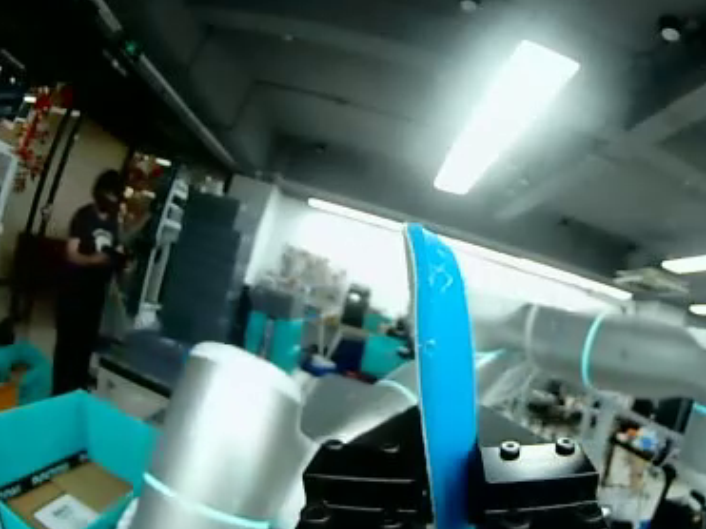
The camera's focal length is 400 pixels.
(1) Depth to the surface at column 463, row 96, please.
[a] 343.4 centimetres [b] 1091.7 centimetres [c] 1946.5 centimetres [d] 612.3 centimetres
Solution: [a] 343.4 centimetres
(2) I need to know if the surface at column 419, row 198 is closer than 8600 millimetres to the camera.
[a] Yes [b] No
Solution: [a] Yes
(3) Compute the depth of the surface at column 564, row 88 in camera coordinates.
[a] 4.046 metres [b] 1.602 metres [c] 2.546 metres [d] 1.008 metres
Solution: [c] 2.546 metres
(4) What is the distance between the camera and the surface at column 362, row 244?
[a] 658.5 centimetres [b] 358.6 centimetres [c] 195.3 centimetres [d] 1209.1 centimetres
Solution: [a] 658.5 centimetres
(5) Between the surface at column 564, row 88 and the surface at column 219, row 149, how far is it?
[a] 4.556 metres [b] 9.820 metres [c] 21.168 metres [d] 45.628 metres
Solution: [a] 4.556 metres
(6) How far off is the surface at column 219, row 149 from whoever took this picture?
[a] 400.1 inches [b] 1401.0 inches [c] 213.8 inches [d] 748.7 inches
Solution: [c] 213.8 inches
